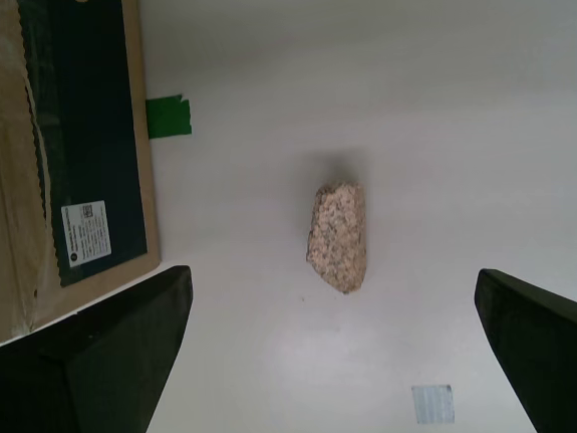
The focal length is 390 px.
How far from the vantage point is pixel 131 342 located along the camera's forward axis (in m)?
0.078

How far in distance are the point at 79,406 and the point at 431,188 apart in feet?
0.699

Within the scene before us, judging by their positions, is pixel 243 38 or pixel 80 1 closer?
pixel 80 1

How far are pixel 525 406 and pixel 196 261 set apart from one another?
22.6cm

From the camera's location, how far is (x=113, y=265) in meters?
0.233

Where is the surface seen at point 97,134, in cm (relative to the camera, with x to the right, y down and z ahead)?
(-10.8, -4.7, 22.3)

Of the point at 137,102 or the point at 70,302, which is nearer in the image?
the point at 70,302

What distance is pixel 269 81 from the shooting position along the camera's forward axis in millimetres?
249

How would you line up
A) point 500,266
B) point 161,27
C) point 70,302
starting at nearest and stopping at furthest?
point 70,302 < point 500,266 < point 161,27

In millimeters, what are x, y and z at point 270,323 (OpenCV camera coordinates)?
(-12, 74, 271)

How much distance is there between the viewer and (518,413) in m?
0.240

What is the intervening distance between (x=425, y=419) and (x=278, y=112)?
22.3 centimetres

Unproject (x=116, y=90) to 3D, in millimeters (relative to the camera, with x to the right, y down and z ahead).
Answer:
(-104, -76, 239)

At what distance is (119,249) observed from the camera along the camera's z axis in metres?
0.239

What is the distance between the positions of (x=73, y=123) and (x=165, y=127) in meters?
0.072

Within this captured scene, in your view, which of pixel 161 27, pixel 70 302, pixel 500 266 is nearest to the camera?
pixel 70 302

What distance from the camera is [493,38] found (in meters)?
0.213

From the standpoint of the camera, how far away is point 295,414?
0.907 feet

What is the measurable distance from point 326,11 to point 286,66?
0.040 metres

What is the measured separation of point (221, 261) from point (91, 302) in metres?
0.085

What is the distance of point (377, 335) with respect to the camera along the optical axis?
25.4 centimetres

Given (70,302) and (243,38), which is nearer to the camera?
(70,302)

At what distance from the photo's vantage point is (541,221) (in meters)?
0.221
